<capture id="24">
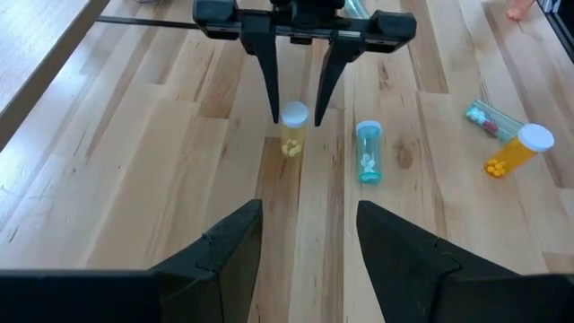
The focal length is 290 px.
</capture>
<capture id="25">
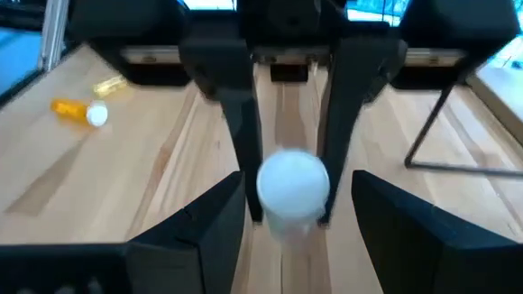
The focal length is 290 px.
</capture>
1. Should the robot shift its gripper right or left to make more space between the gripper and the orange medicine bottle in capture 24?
Left.
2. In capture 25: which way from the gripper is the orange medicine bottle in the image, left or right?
Left.
